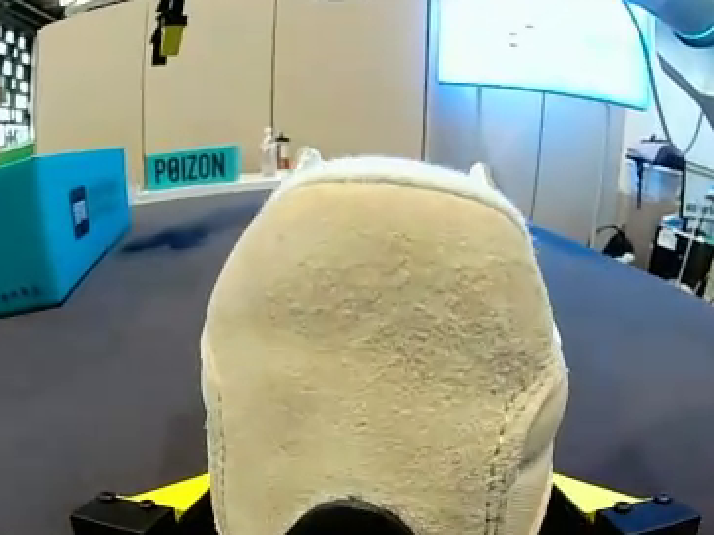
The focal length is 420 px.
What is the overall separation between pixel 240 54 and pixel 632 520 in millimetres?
2396

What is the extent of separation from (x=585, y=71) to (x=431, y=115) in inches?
33.79

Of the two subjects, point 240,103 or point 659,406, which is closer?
point 659,406

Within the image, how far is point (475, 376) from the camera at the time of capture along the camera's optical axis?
0.202 ft

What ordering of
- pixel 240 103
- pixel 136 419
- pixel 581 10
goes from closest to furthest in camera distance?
pixel 136 419
pixel 581 10
pixel 240 103

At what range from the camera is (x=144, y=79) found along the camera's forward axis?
1993 mm

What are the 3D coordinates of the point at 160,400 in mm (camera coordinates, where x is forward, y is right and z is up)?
(196, -106, -67)

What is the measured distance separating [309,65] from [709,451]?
7.458 ft

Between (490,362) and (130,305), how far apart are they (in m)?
0.335

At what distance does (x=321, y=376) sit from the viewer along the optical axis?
0.064 meters

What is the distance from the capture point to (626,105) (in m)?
1.552

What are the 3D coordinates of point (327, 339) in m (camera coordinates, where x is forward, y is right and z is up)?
(0.065, -0.005, -0.011)

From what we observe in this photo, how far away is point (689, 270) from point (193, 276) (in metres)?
2.658

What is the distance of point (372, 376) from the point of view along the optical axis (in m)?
0.063

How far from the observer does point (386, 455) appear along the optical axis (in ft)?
0.194

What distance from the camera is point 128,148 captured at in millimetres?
2107

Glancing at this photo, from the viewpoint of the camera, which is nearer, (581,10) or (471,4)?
(581,10)

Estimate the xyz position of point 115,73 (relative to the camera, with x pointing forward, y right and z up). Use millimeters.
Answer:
(1949, -1417, 1174)

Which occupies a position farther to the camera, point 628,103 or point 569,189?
point 569,189

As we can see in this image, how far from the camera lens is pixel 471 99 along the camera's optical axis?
212.6 centimetres

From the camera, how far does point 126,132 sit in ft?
6.817

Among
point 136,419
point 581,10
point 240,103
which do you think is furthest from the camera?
point 240,103

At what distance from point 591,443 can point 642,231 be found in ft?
9.613
